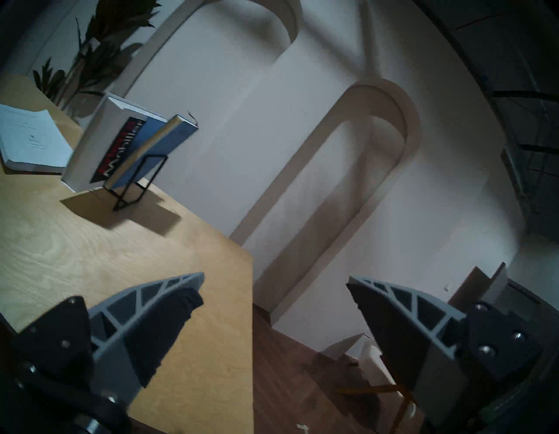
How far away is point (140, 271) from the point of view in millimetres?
338

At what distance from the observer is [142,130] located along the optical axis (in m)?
0.38

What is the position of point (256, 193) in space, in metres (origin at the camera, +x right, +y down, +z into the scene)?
(-0.145, -0.167, 1.520)

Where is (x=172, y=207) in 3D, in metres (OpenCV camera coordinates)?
(-0.313, -0.026, 0.624)

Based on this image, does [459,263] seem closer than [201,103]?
No

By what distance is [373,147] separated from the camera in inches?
68.82

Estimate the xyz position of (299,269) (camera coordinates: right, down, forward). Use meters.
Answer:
(0.207, 0.486, 1.932)

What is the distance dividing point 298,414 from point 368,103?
2.31 m

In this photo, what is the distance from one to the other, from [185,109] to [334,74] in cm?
110.5

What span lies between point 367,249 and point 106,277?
1795 mm

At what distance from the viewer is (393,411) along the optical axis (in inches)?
53.56

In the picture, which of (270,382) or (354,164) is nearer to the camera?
(270,382)

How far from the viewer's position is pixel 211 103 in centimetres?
150.6

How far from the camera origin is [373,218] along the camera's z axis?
66.54 inches

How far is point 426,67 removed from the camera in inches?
56.89

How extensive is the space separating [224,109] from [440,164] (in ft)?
6.02

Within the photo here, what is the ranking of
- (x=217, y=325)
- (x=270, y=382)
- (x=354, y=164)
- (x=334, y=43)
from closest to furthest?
(x=217, y=325)
(x=270, y=382)
(x=334, y=43)
(x=354, y=164)

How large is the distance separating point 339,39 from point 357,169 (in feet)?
3.29

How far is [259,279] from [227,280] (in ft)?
4.78

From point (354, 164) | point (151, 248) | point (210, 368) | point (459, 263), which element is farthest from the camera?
point (459, 263)

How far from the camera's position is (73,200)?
0.34m

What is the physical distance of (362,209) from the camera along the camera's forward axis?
181.3 cm

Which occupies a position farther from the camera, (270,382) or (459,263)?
(459,263)
